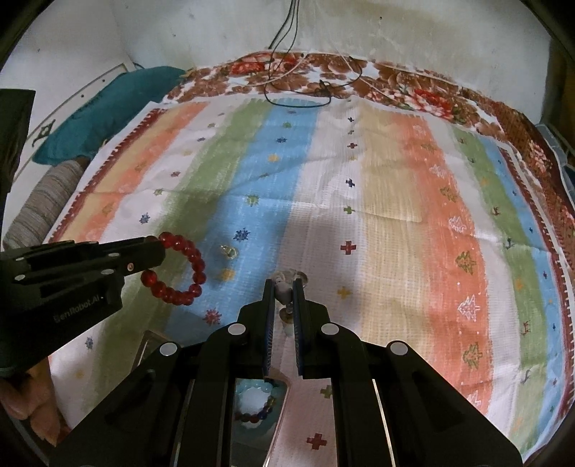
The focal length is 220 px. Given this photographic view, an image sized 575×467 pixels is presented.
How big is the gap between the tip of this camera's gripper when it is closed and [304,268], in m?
0.129

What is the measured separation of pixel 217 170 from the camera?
0.373 m

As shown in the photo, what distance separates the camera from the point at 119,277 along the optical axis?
0.261ft

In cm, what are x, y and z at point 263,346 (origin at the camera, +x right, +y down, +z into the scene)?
(-0.9, 4.0, 7.3)

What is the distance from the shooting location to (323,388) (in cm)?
17.9

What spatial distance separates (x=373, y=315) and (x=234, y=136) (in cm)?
42.2

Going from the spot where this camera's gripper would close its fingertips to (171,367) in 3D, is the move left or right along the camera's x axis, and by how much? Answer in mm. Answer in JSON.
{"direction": "left", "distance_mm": 39}

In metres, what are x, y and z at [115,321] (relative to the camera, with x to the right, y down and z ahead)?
(-0.232, 0.117, 0.215)

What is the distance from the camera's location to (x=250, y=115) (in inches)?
18.99

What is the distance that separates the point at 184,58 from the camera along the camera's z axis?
680mm

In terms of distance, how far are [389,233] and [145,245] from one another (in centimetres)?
27.3

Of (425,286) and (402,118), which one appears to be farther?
(402,118)

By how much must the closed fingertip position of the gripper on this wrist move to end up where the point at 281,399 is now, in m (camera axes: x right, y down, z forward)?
(-0.006, 0.124, 0.043)

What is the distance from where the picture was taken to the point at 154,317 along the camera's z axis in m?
0.225

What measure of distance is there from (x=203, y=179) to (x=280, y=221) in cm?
17.1

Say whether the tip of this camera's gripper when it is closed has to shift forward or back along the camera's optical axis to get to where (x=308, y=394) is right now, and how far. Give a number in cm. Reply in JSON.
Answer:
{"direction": "forward", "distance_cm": 4.7}

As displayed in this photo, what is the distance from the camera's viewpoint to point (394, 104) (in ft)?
1.672

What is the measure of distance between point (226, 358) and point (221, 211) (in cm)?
27.7

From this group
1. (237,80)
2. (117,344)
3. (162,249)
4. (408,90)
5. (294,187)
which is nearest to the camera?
(162,249)

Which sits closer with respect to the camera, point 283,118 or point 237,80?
point 283,118

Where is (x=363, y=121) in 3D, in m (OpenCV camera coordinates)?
(0.175, -0.258, 0.437)

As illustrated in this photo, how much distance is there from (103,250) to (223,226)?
201 mm

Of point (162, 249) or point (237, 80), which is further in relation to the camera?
point (237, 80)

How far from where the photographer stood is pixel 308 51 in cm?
62.4

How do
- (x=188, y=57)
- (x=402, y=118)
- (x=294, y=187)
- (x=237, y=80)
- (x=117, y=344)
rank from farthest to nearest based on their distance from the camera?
(x=188, y=57), (x=237, y=80), (x=402, y=118), (x=294, y=187), (x=117, y=344)

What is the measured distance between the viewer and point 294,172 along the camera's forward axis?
1.143ft

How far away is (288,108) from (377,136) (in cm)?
23.3
